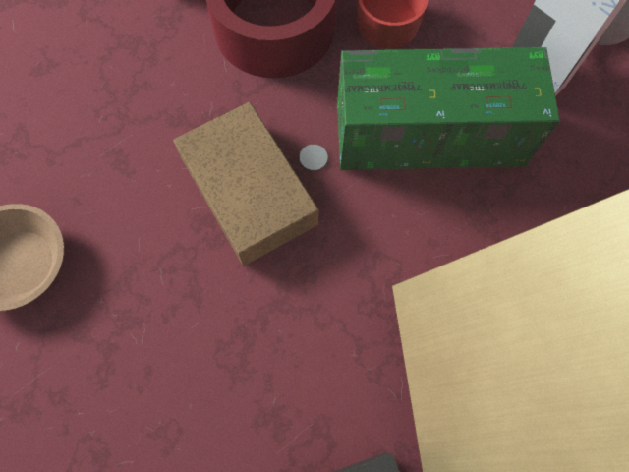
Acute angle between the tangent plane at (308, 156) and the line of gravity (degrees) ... 90
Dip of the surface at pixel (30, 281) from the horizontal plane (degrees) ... 1
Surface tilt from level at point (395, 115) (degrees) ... 0
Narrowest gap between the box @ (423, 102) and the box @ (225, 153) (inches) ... 1.4
